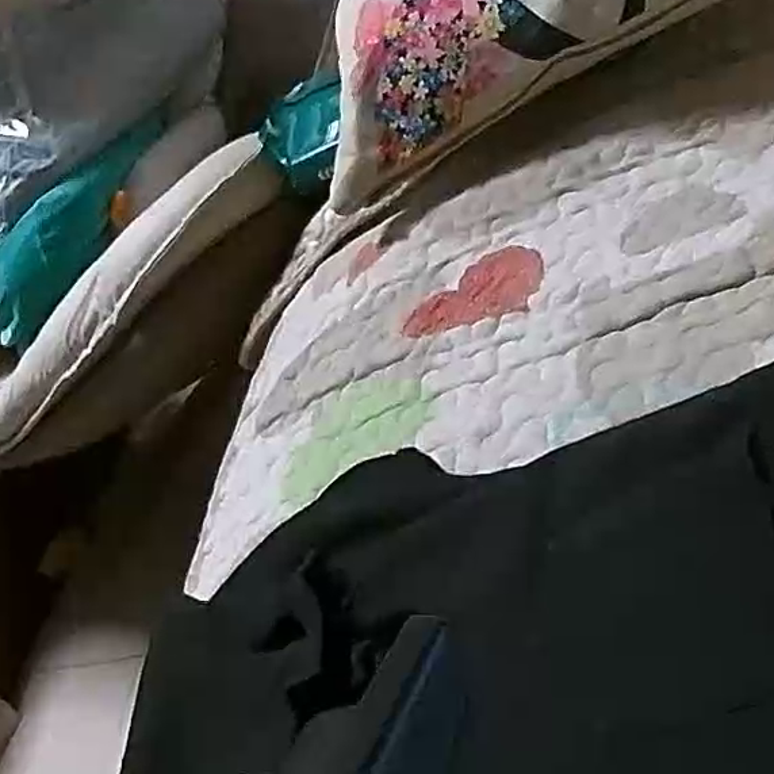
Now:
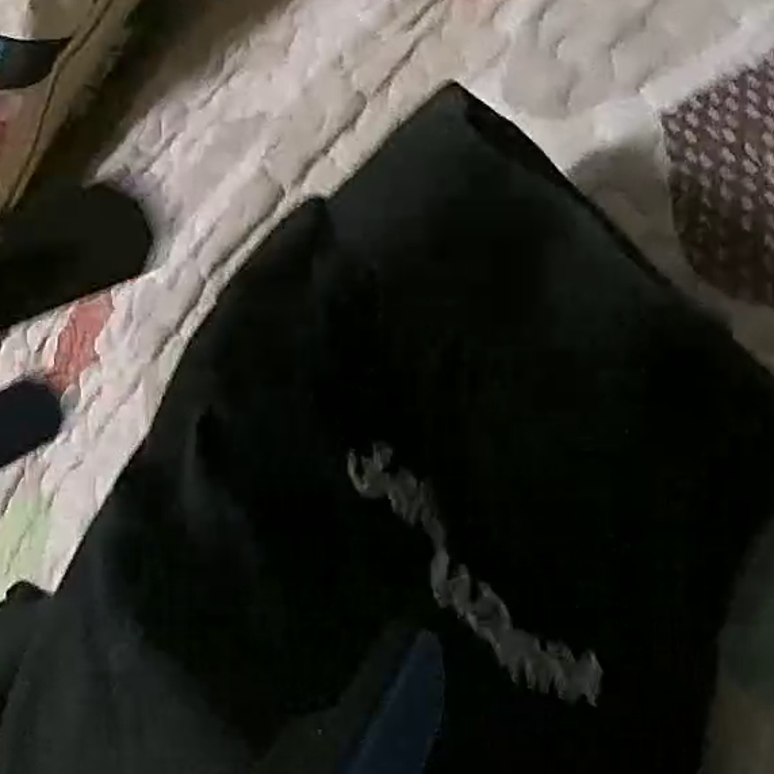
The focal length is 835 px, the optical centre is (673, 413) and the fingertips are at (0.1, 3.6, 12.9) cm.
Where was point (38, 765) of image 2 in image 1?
[417, 596]
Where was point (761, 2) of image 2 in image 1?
out of view
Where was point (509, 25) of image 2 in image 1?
out of view
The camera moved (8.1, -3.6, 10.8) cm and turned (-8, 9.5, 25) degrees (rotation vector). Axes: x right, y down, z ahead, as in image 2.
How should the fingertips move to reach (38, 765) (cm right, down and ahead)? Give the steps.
Same point in image 1: (417, 596)
Lens distortion: too large to triangulate
Depth ≈ 19.0 cm
Right of the camera ≈ -20.2 cm
Down from the camera ≈ 11.2 cm
Offset = (right, down, depth) − fingertips = (-20.2, 11.2, 19.0) − (0.1, 3.6, 12.9) = (-20.3, 7.6, 6.1) cm
Between the fingers? no
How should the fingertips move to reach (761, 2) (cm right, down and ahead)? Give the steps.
Same point in image 1: out of view, so can't triangulate
Depth ≈ 20.3 cm
Right of the camera ≈ 2.3 cm
Down from the camera ≈ -11.0 cm
Offset = (right, down, depth) − fingertips = (2.3, -11.0, 20.3) − (0.1, 3.6, 12.9) = (2.2, -14.6, 7.4) cm
Between the fingers? no
